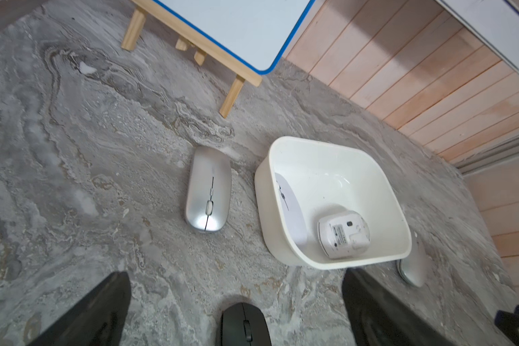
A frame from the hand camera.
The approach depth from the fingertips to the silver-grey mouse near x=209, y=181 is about 7 inches.
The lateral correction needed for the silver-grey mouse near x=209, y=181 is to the left.
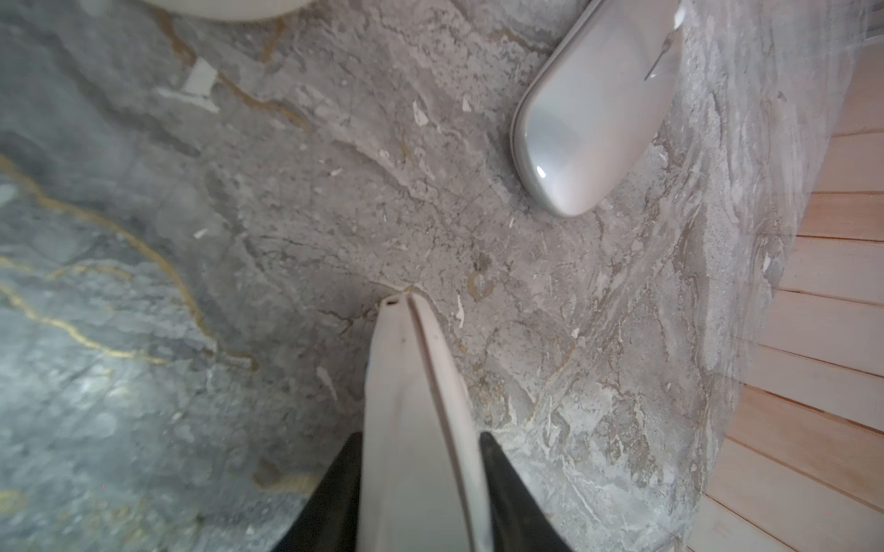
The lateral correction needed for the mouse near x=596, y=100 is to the right.
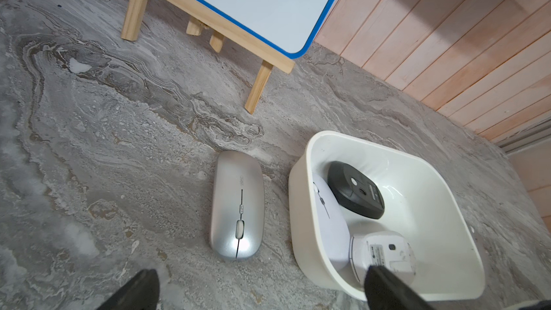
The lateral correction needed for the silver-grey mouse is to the left.
